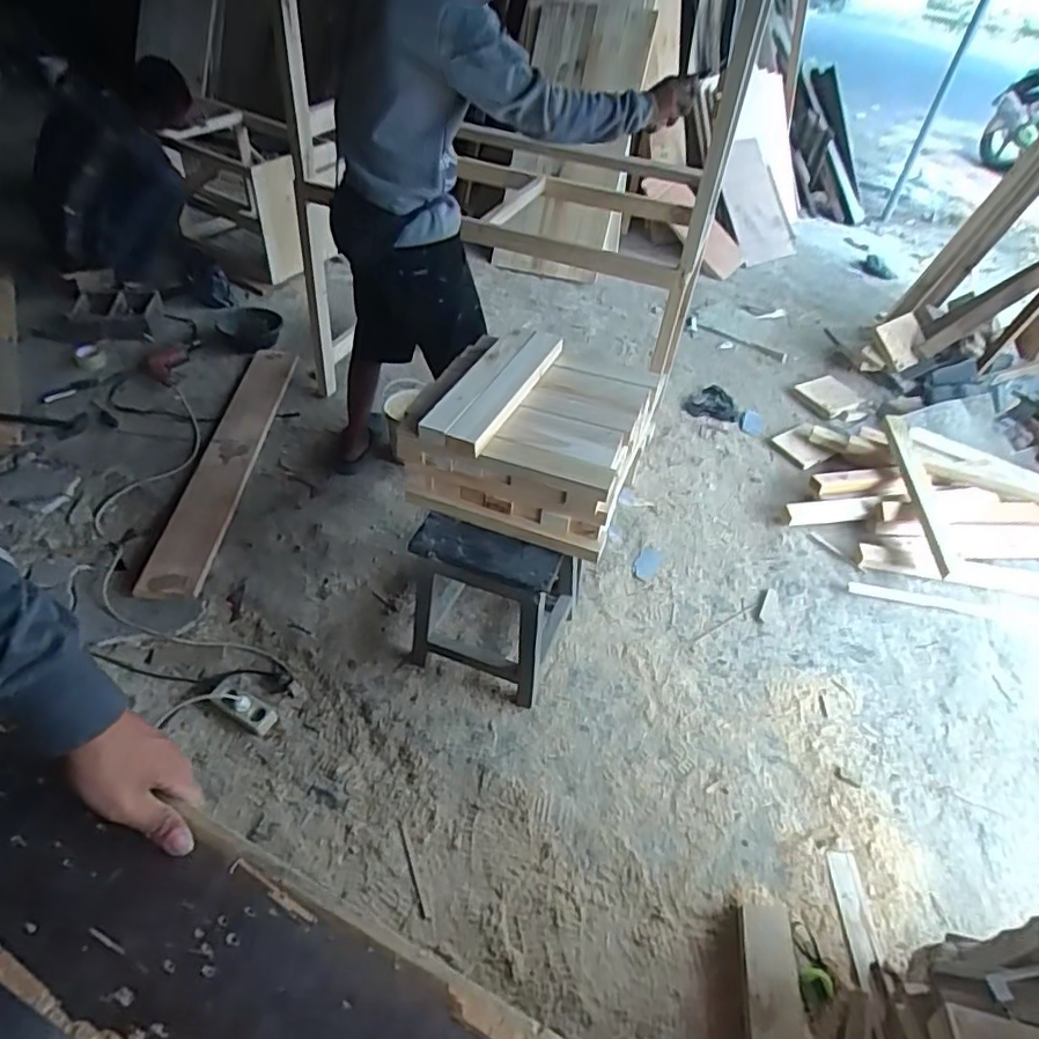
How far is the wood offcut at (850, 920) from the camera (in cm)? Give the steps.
Edge pixels: (837, 850), (872, 989)
Physical span ~ 28.8 cm
Span in the image = sqrt((872 - 837)**2 + (989 - 850)**2) = 143 px
Focal length ~ 660 px
Distance from the camera = focal length * physical span / span in the image = 660 * 28.8 / 143 = 132.9 cm
